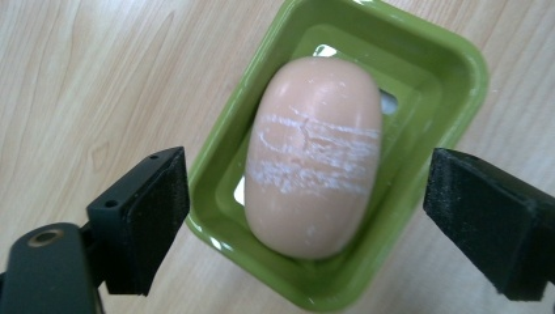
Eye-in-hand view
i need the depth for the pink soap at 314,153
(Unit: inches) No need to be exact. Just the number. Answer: 5
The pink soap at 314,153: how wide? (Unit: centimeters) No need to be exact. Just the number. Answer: 6
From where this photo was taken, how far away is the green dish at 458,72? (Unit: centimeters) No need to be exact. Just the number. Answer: 11
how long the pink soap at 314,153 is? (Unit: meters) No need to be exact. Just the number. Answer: 0.09
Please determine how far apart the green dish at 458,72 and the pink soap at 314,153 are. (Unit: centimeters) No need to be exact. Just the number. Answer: 7
